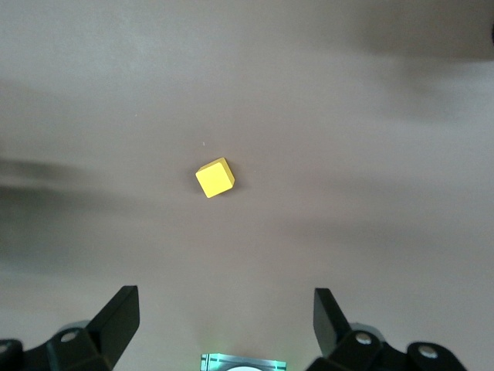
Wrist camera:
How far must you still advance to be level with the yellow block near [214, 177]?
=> 35.3 cm from the fingertips.
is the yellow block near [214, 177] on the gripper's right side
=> No.
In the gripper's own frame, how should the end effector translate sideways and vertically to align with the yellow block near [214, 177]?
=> Shift 4.4 cm left and 3.5 cm up.
